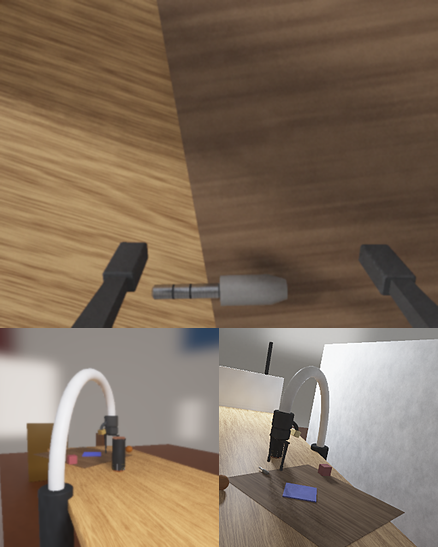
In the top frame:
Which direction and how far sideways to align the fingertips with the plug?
Left by 0.8 centimeters
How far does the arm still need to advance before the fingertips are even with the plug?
About 1.5 centimeters
